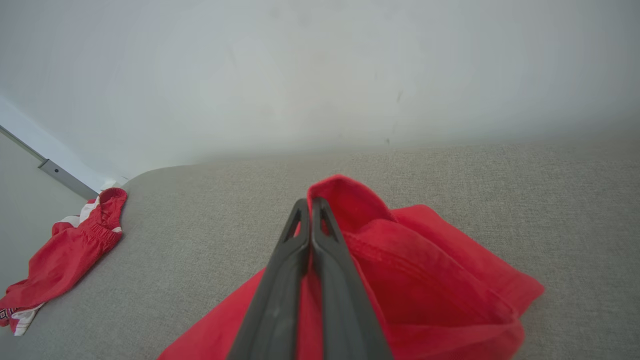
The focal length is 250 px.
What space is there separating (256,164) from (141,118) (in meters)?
0.414

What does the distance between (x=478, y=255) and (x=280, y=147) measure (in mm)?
419

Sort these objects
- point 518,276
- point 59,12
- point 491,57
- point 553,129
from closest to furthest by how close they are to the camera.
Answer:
1. point 518,276
2. point 491,57
3. point 553,129
4. point 59,12

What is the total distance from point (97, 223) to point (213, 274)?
214mm

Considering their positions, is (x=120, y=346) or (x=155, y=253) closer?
(x=120, y=346)

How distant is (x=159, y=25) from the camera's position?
0.378 m

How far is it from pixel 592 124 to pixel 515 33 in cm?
19.2

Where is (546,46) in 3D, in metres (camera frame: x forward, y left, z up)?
(0.283, -0.275, 0.161)

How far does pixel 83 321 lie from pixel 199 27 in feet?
1.311

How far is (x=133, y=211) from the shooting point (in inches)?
12.61

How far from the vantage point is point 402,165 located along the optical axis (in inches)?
10.21

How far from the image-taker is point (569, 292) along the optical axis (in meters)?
0.144

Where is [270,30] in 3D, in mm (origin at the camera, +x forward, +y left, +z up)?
(348, 70, 213)

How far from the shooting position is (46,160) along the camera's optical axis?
794 mm

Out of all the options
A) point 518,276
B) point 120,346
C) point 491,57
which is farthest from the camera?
point 491,57

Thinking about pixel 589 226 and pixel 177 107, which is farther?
pixel 177 107

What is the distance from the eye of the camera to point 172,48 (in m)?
0.404

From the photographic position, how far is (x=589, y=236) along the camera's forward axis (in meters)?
0.163

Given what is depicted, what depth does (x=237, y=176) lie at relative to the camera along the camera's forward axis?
12.51 inches

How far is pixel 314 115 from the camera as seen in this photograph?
440mm

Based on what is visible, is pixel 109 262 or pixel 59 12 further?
pixel 59 12

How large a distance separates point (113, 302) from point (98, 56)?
0.478 metres

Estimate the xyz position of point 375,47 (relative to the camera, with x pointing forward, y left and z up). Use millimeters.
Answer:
(334, -76, 180)
